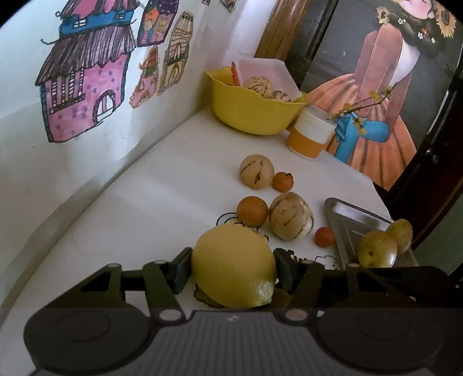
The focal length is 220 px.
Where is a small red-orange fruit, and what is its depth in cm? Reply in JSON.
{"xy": [325, 236], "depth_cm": 22.5}
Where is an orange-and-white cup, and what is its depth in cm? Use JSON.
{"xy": [311, 134], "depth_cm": 39.4}
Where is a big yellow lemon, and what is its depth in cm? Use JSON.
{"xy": [233, 266], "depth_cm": 11.6}
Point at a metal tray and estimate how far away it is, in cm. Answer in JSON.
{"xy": [344, 215], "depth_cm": 30.5}
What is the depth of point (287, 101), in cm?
34.5
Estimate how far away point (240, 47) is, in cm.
43.1
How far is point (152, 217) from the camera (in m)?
0.185
